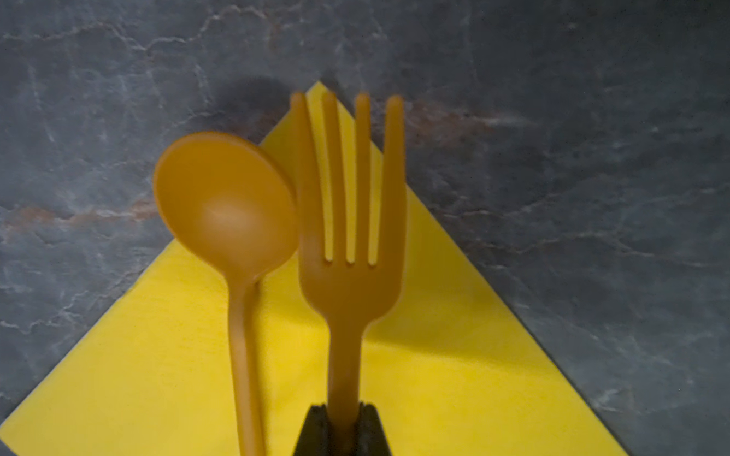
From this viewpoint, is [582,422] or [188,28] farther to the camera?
[582,422]

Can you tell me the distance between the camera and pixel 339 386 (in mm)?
83

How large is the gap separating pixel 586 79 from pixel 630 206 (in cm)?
3.3

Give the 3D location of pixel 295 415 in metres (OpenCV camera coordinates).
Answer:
(-0.025, 0.062, 0.131)

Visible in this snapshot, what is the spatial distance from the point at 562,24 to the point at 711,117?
0.041 m

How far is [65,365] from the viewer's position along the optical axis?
139 millimetres

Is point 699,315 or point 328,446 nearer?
point 328,446

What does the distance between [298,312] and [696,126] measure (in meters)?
0.114

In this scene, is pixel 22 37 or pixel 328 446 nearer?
pixel 328 446

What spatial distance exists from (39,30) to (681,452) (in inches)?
8.94

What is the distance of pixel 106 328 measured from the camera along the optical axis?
0.429ft

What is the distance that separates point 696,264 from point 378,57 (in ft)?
0.318

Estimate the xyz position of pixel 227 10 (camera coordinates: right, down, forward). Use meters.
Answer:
(-0.037, -0.055, 0.095)

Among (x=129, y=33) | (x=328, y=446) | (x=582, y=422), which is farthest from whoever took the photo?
(x=582, y=422)

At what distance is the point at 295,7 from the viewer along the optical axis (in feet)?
0.305

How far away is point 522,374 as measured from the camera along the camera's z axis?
0.384ft

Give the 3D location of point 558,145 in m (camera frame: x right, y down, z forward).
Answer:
(0.049, -0.020, 0.097)

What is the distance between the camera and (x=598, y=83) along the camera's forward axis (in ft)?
0.302

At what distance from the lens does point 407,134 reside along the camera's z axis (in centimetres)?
10.0

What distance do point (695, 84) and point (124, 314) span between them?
0.178 metres

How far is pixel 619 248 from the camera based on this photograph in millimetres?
104

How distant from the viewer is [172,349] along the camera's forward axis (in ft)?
0.424

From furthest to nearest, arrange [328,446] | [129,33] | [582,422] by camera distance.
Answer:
[582,422], [129,33], [328,446]
